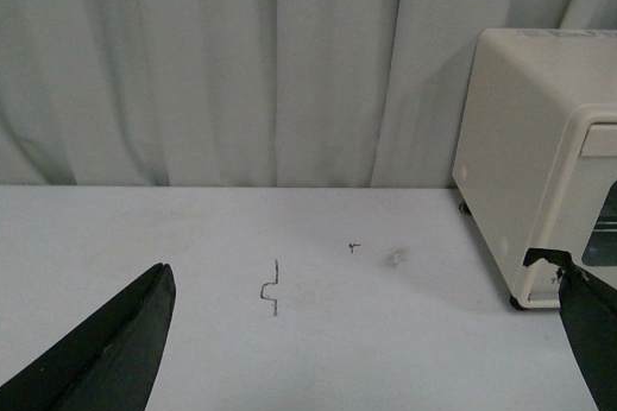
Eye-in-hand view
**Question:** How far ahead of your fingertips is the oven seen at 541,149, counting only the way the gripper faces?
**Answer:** 0.235 m.

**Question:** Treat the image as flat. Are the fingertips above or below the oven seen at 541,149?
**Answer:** Below.

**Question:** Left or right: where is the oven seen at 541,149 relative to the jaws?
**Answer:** Right.

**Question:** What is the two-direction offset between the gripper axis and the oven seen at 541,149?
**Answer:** 0.161 m to the right / 0.095 m down.

